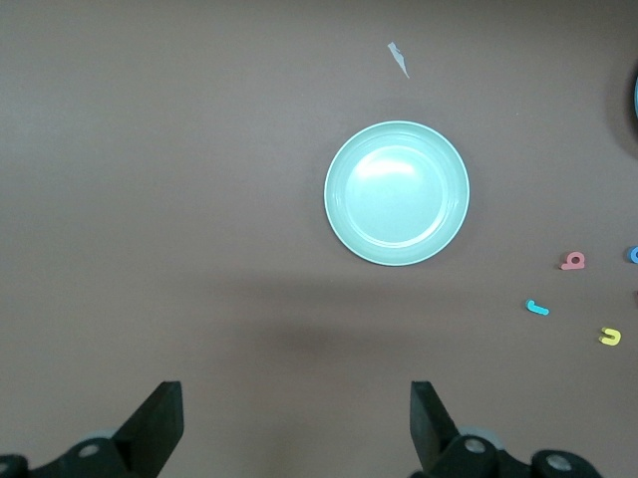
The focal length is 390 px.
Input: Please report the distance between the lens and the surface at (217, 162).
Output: Around 55.8 centimetres.
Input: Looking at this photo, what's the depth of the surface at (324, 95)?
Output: The camera is 54.2 centimetres from the surface at (324, 95).
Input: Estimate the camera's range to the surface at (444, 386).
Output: 57.9 centimetres or so.
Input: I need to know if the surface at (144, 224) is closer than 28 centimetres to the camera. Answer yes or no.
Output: no
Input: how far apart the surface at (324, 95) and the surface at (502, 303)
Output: I'd say 39.5 centimetres.
